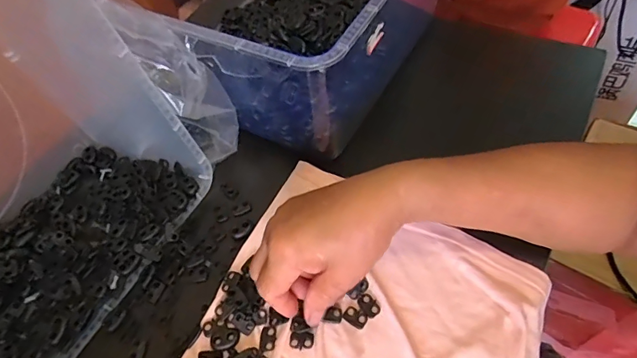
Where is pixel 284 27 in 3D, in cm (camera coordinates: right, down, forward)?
(-3.4, -15.0, 43.1)

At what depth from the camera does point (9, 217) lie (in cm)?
41.0

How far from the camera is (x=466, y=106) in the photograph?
1.978ft

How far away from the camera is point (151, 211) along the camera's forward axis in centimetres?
39.7

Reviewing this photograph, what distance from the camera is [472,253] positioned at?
0.35 metres

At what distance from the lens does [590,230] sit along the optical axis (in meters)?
0.31

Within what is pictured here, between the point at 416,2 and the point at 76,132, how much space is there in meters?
0.53

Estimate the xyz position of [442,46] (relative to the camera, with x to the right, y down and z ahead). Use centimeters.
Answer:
(15.4, -16.5, 54.4)

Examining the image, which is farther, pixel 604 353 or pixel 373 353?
pixel 604 353

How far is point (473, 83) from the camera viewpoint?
57.3 centimetres

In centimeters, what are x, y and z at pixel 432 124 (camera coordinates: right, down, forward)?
(16.8, -8.1, 64.0)

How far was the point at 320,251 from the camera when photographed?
0.27 m

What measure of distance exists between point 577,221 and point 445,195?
0.339 feet

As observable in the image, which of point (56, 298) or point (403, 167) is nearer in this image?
point (403, 167)

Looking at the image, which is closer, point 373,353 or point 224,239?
point 373,353

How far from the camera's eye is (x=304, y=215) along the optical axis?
283mm

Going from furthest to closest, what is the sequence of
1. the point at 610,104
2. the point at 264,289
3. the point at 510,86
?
the point at 610,104 → the point at 510,86 → the point at 264,289

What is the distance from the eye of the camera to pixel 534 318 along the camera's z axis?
1.038ft

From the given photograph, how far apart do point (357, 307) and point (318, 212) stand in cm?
10.0

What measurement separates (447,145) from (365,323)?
1.302 ft

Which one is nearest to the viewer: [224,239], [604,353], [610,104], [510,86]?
[224,239]

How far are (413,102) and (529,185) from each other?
0.35 metres

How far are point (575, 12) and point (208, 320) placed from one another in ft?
3.17
